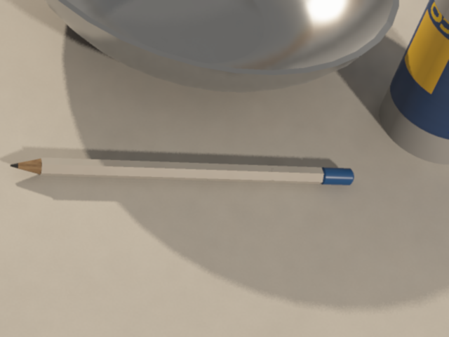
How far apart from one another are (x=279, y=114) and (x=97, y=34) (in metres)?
0.098

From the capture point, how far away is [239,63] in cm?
53.5

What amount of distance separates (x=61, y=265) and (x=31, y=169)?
4.6 centimetres

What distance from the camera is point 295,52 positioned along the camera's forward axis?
21.51 inches

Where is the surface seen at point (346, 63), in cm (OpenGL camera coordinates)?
(5.1, 4.4, -49.4)

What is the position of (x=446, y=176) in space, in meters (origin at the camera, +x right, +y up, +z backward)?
(0.099, -0.004, -0.523)

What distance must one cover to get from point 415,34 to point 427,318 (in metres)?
0.128

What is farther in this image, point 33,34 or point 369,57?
point 369,57

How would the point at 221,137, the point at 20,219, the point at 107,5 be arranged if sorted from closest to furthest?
1. the point at 20,219
2. the point at 221,137
3. the point at 107,5

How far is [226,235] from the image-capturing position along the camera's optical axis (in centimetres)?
46.2

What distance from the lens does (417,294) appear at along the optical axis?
46.6 centimetres

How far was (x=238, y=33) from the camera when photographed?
0.552m

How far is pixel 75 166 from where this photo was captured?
1.505 ft

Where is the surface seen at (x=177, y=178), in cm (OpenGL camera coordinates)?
(-1.9, -0.4, -47.5)

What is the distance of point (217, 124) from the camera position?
0.508 m

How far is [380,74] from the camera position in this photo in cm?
56.5

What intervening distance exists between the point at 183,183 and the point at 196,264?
1.68 inches

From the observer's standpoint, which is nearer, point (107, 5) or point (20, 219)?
point (20, 219)

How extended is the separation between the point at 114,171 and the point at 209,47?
10.0 cm

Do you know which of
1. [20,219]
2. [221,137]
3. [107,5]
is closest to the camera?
[20,219]

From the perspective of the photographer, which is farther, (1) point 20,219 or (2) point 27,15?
(2) point 27,15

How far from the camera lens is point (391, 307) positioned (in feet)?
1.502
